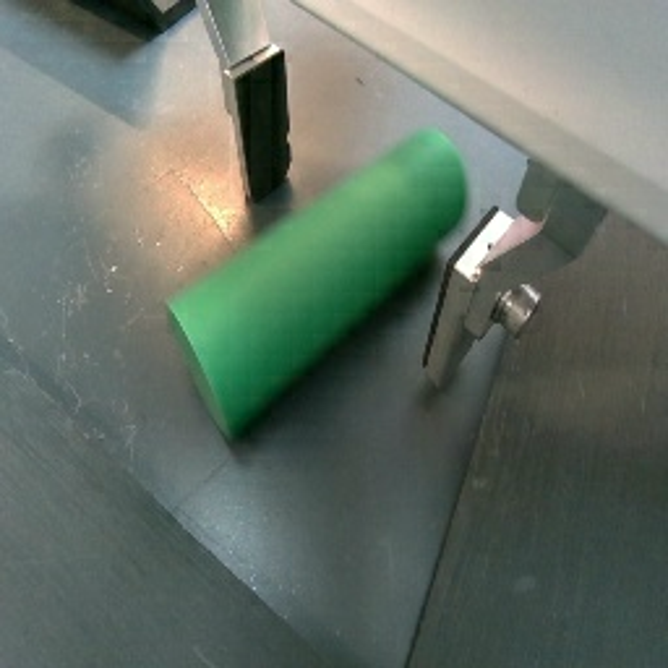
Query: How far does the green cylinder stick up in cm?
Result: 3.3 cm.
